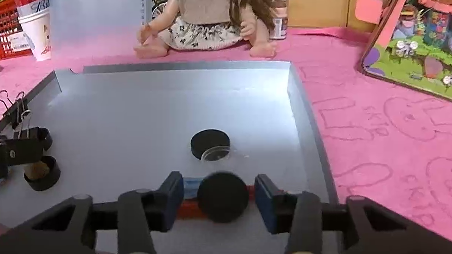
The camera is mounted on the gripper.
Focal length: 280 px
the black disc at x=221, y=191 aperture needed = 3.2 cm
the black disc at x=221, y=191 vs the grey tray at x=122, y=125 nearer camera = The black disc
